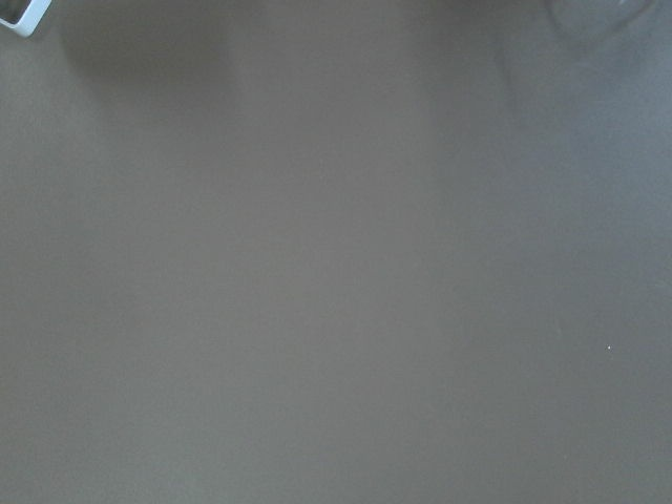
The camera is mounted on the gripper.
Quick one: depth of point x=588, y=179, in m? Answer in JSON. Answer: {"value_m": 0.33}
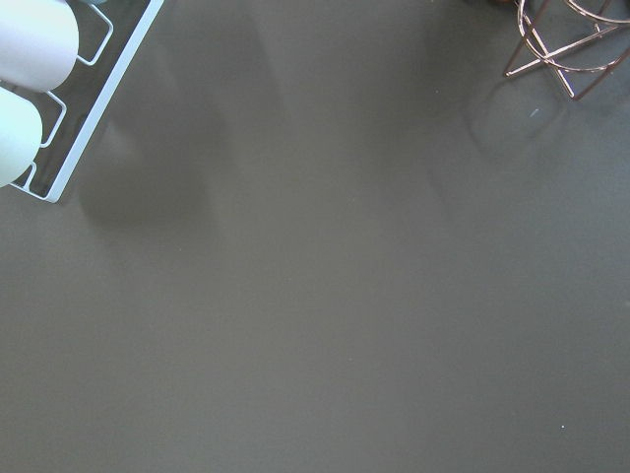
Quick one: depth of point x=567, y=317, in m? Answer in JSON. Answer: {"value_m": 0.36}
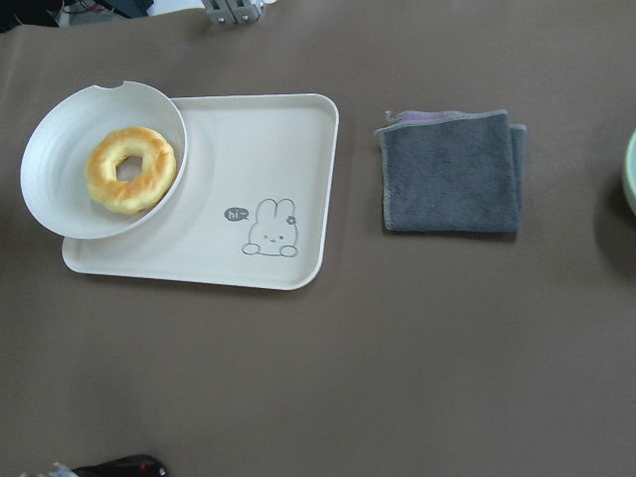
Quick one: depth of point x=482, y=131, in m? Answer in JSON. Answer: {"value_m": 0.45}
